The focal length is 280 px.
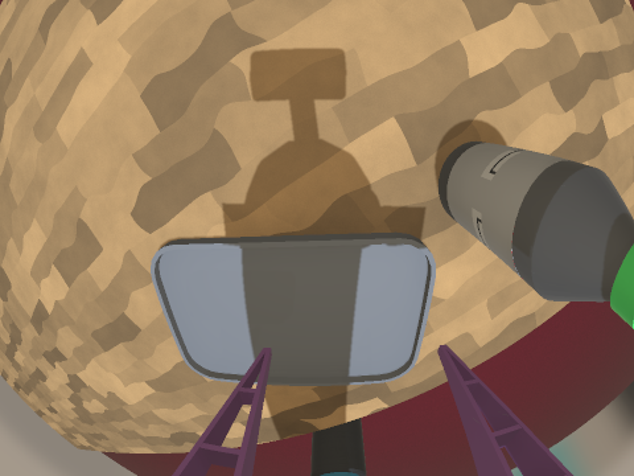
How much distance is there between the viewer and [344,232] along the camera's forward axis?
0.191m

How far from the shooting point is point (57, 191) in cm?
18.0

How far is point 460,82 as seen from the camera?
14.9cm

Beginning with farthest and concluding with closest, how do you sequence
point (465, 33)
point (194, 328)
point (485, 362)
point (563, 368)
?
point (563, 368) → point (485, 362) → point (194, 328) → point (465, 33)

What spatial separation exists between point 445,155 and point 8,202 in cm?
45.7

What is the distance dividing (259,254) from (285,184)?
54mm

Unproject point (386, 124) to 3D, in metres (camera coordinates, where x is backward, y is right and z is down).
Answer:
(-0.163, 0.044, -0.071)

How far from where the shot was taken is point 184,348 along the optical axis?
23.2 cm

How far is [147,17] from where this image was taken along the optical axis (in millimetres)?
130

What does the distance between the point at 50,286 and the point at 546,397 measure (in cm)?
273.4

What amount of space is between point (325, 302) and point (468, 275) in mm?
118

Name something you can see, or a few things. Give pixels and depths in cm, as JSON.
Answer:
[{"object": "tray", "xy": [297, 304], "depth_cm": 21.2}, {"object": "bottle", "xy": [558, 228], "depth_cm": 7.3}]

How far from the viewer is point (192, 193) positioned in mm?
182

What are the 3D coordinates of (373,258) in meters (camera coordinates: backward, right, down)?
(-0.195, 0.040, 0.015)

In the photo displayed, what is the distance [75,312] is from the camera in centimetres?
23.6

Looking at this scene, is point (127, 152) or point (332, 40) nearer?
point (332, 40)

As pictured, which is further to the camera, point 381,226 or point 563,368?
point 563,368

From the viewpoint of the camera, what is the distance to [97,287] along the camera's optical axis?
21.9 centimetres
